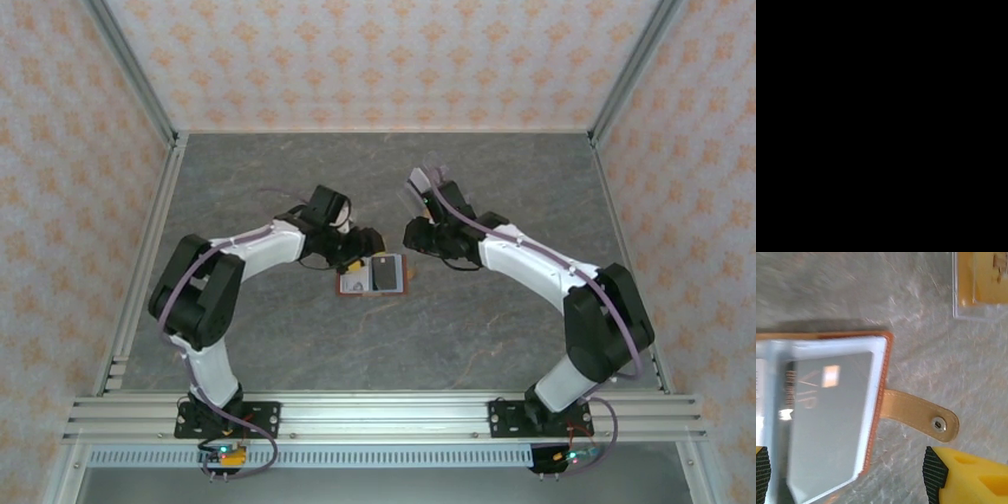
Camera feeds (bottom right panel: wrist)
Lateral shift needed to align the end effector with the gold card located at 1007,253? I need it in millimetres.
About 108 millimetres right, I think.
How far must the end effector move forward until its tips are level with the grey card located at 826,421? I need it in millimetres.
Roughly 44 millimetres ahead of the tips.
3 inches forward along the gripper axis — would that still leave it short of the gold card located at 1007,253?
yes
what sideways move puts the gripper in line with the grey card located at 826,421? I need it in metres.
Close to 0.010 metres left.
